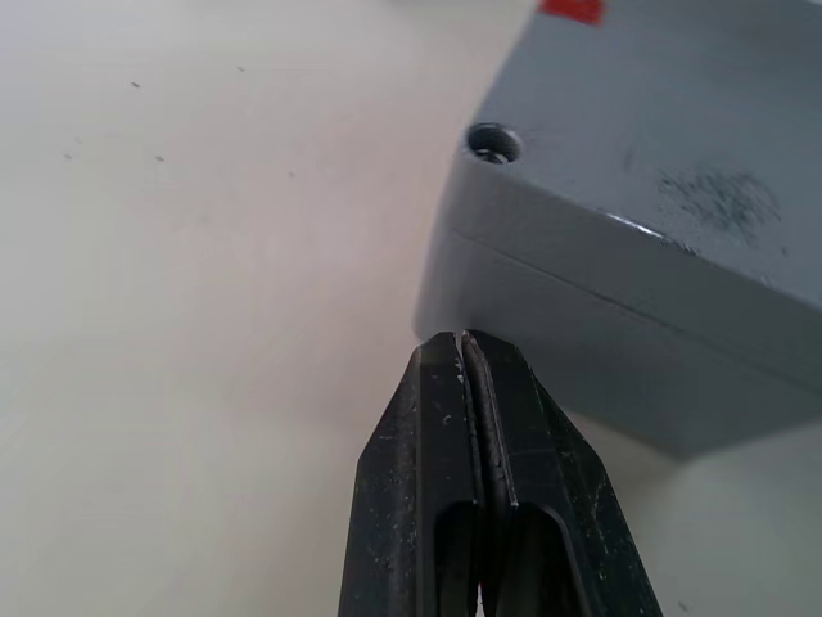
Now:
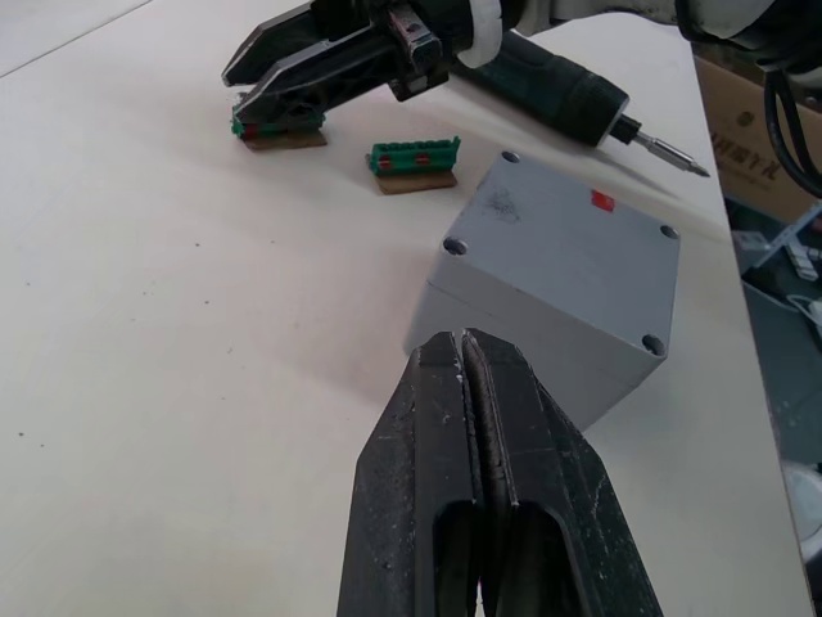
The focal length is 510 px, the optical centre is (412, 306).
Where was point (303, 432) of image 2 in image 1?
[322, 314]
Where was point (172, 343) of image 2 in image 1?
[116, 218]
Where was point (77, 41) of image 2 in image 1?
out of view
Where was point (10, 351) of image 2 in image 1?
out of view
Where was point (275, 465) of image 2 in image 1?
[289, 365]
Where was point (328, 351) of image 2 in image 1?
[339, 202]
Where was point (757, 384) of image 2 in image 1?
out of view
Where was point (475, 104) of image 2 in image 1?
out of view
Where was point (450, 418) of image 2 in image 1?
on the gripper
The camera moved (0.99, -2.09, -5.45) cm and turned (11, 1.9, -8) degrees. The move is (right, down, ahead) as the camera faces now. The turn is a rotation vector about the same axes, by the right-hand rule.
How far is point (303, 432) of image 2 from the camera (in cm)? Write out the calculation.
Match in image 1: (322, 314)
Lens distortion: small
Without the rotation = (322, 314) rotated by (-11, -1.9, 8) degrees = (295, 399)
Shift in y = 399 - 432 = -33 px
Pixels from centre = 399 - 306 = 93 px
Depth = (focal length * move down - pixels from centre * move ahead) / shift = (510 * (-2.09) - 93 * (-5.45)) / (-33) = (-1065.9 - (-506.85)) / (-33) = -559.05 / (-33) = 16.9 cm
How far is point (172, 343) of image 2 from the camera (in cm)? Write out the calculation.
Match in image 1: (116, 218)
Lens distortion: small
Without the rotation = (116, 218) rotated by (-11, -1.9, 8) degrees = (108, 274)
Shift in y = 274 - 343 = -69 px
Pixels from centre = 274 - 306 = -32 px
Depth = (focal length * move down - pixels from centre * move ahead) / shift = (510 * (-2.09) - (-32) * (-5.45)) / (-69) = (-1065.9 - 174.4) / (-69) = -1240.3 / (-69) = 18.0 cm
